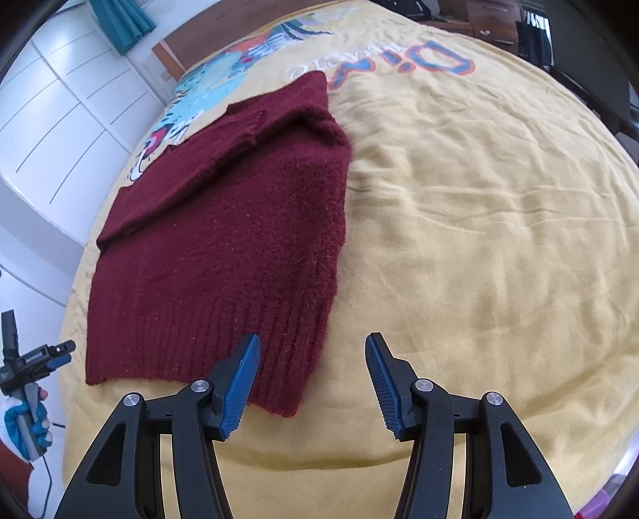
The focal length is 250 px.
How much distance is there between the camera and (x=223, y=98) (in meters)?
0.50

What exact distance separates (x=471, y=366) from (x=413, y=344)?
3.9 centimetres

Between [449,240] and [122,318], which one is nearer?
[449,240]

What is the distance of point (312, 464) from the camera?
12.2 centimetres

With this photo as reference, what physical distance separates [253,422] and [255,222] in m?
0.16

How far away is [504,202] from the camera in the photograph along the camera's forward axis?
144 mm

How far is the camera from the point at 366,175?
0.638ft

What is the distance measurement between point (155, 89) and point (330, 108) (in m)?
2.10

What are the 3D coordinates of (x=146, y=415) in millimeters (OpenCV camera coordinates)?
(-57, 49, 58)

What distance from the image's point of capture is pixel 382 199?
0.18m

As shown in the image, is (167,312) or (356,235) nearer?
(356,235)

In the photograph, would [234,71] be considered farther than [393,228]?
Yes

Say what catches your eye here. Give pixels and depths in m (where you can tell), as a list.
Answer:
- bedspread [479,223]: 0.147 m
- dark chair [590,67]
- wooden headboard [175,64]
- sweater [231,223]: 0.220 m

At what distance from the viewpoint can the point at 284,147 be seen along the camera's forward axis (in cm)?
24.0

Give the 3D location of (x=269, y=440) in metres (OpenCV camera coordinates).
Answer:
(-0.031, 0.115, 0.137)

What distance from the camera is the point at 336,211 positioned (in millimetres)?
164

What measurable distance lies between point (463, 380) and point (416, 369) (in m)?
0.03

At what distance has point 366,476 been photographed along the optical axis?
105 millimetres
